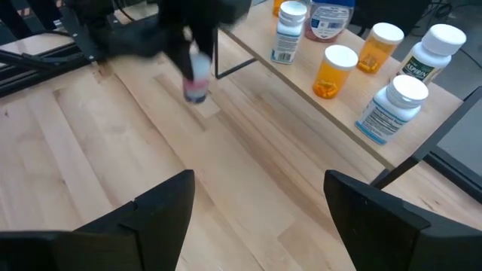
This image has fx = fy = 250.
The white bottle at pixel x=394, y=106 is roughly 0.047 m across.
